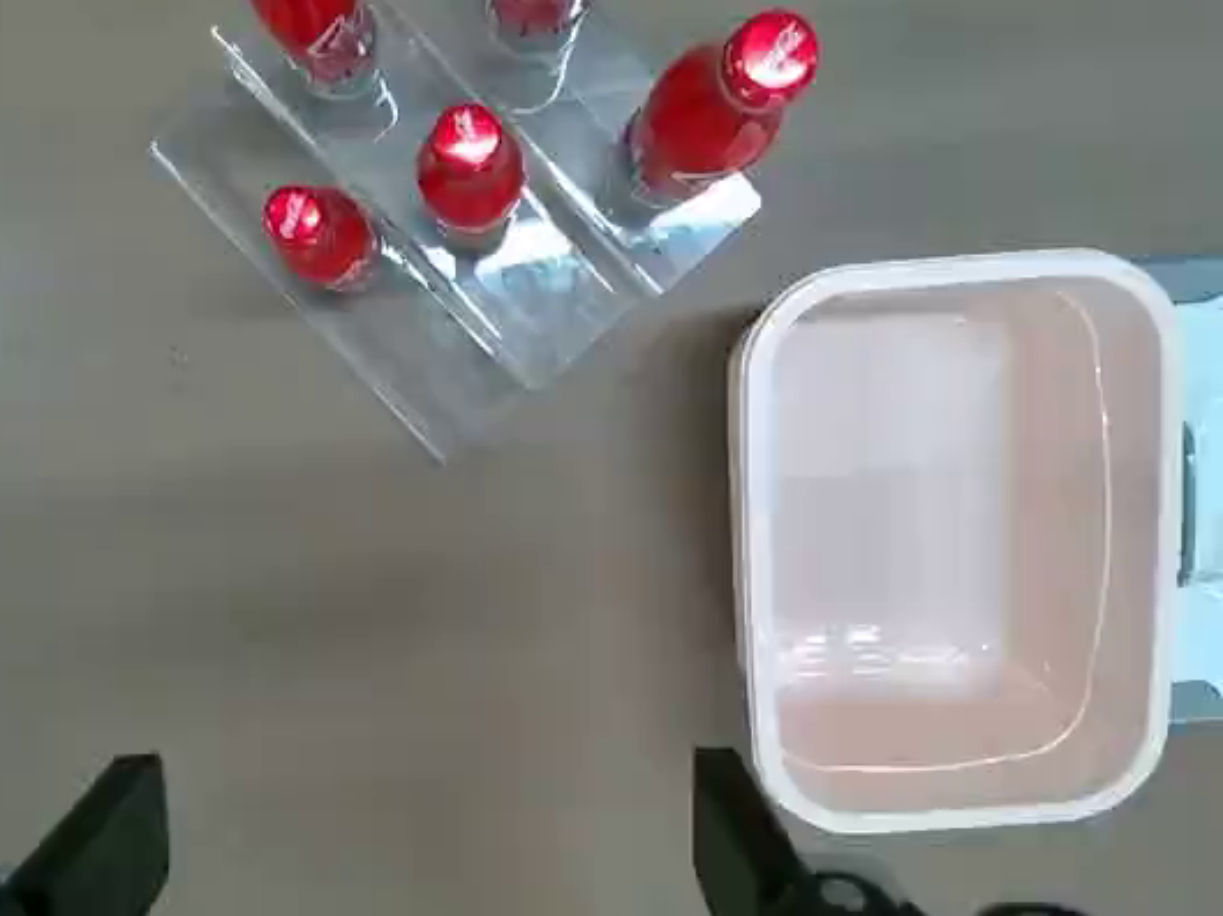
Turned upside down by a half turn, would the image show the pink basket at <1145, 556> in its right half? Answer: no
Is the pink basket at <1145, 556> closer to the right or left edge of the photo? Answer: right
